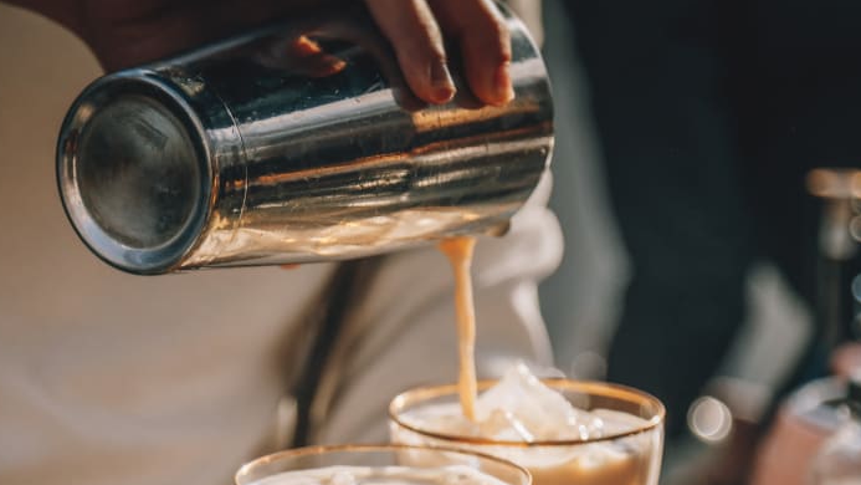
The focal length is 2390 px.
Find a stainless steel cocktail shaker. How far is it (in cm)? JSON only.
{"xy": [292, 151], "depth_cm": 72.8}
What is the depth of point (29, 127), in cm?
94.9
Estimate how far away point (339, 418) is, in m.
1.030
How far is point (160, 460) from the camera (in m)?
0.998
